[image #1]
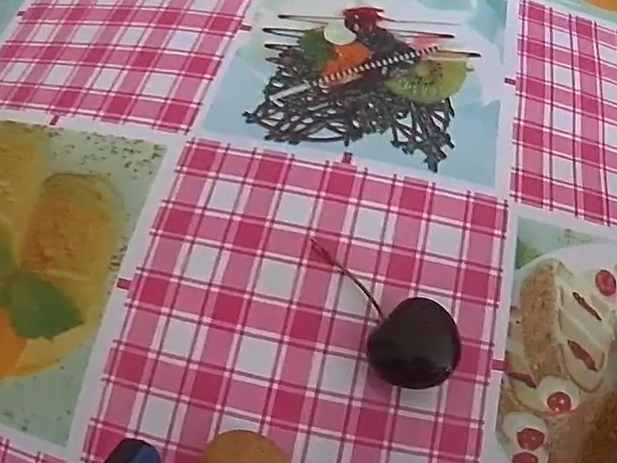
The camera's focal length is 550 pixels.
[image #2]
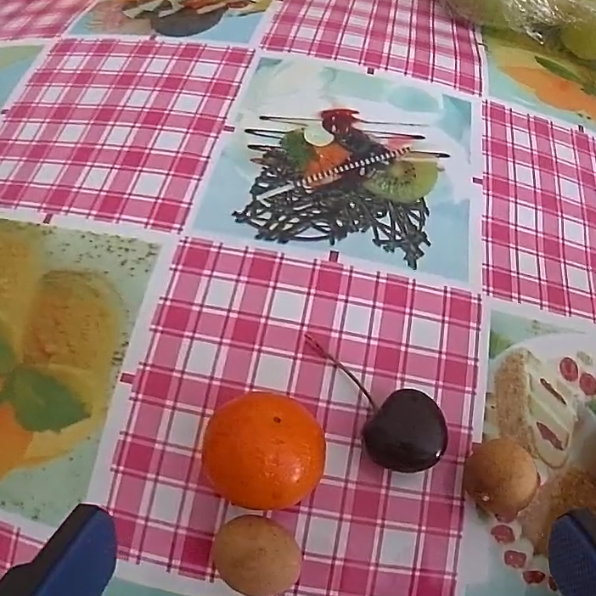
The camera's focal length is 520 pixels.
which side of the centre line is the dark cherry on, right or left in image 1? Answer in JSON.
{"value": "right"}

